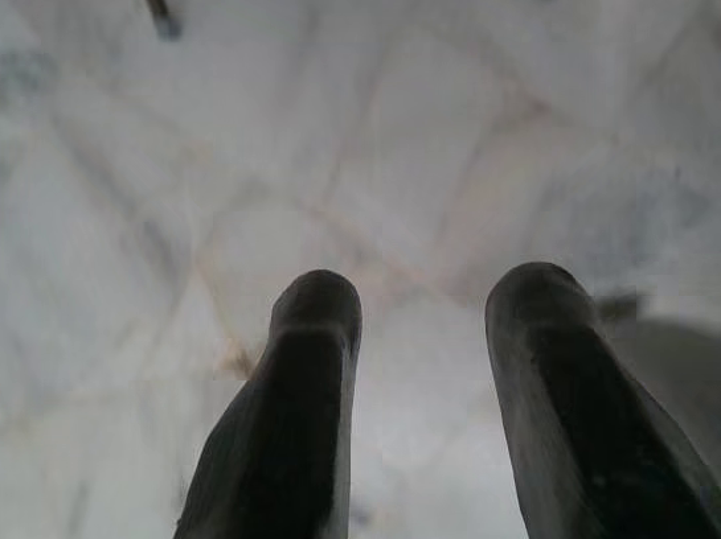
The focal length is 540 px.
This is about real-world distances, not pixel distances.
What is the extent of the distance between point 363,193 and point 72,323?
1.402 feet

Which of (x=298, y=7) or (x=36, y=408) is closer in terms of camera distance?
(x=298, y=7)

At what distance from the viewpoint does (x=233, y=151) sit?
65.7cm

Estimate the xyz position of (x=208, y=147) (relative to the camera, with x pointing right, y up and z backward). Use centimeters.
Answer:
(-18.4, 14.8, -66.4)

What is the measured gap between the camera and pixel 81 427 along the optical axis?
741mm

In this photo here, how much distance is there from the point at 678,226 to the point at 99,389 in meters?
0.728

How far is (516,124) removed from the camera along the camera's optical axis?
1.899 feet

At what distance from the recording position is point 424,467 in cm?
62.9

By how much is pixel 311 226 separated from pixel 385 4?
26.4 centimetres

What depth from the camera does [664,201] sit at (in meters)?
0.550

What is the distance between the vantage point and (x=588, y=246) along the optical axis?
0.570 meters

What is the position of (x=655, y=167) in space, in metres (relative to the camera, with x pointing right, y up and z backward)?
(0.309, 0.107, -0.550)

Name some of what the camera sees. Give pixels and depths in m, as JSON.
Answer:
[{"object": "pale marble floor", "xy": [119, 222], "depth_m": 0.699}]

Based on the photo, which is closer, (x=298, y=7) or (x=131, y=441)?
(x=298, y=7)

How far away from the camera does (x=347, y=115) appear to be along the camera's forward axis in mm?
621

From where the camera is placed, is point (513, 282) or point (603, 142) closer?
point (513, 282)

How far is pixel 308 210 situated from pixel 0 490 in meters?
0.613

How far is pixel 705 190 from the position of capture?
21.29 inches
